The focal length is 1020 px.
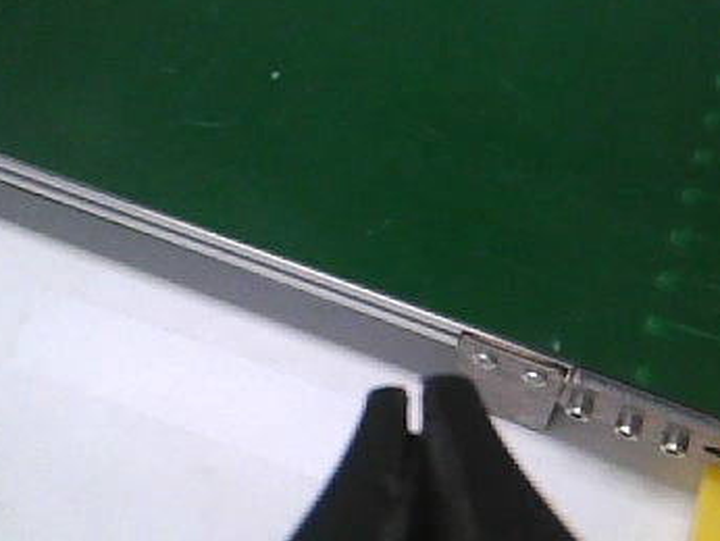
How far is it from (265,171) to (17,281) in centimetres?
12.6

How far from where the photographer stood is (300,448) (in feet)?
1.19

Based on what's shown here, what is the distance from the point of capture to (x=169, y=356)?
0.38 m

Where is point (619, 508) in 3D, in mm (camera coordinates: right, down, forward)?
(87, 80, 347)

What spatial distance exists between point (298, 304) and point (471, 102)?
0.10 m

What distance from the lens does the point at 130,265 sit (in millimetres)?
392

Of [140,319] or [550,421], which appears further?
[140,319]

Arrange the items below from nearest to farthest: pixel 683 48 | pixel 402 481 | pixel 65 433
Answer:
pixel 402 481, pixel 683 48, pixel 65 433

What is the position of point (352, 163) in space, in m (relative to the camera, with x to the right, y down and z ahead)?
(-0.002, -0.034, 0.321)

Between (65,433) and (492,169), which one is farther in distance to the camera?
(65,433)

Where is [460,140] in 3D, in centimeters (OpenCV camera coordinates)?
(3.2, -4.2, 32.2)

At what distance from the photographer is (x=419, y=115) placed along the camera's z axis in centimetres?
32.6

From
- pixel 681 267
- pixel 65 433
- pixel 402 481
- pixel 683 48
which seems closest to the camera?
pixel 402 481

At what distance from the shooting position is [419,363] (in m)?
0.36

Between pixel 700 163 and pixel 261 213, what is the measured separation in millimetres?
138

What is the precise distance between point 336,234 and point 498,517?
23.1 centimetres

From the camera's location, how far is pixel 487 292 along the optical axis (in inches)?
11.94

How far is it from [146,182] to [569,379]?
0.471 ft

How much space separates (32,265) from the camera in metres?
0.40

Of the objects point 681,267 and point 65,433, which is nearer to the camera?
point 681,267

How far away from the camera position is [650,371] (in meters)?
0.29

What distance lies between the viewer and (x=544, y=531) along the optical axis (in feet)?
0.27

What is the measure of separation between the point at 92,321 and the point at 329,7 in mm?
145
